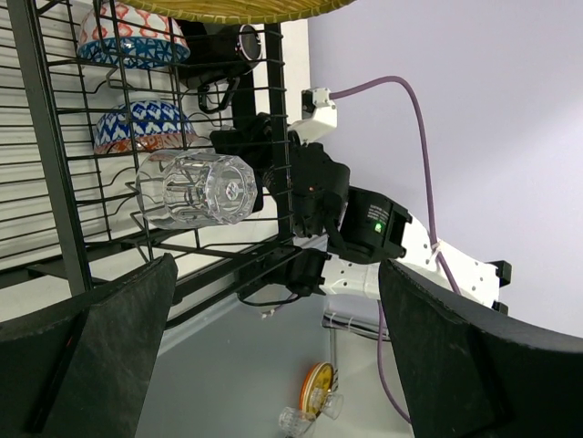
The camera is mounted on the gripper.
Operator: After applying np.flipud to the image, which would appear lower, the black mug at pixel [225, 55] or the cup at pixel [189, 189]?
[A] the black mug
[B] the cup
Robot: A
Operator: Should the photographer's focus distance for the black mug at pixel [225, 55] be set farther or nearer compared with that for the cup at pixel [189, 189]?
[A] farther
[B] nearer
Robot: A
Operator: If the gripper always grabs whichever remaining object is closest to the camera, would it grab the black mug at pixel [225, 55] earlier than the cup at pixel [189, 189]?
[A] no
[B] yes
Robot: A
